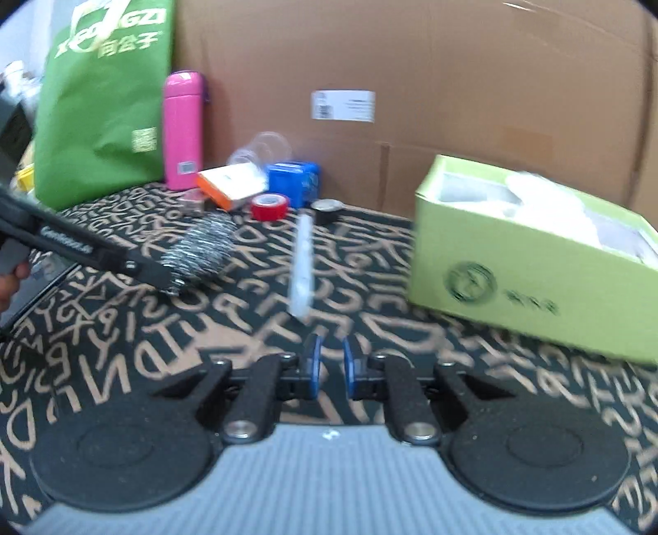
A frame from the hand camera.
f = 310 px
Rotating the image by a half turn, which half holds the pink bottle at (184, 86), left or right? right
Which thirds line would the pink bottle at (184, 86) have to cross the centre of the frame to reach: left or right? right
Does the green bag at (99, 117) come after or before the image centre in a left-to-right scan? before
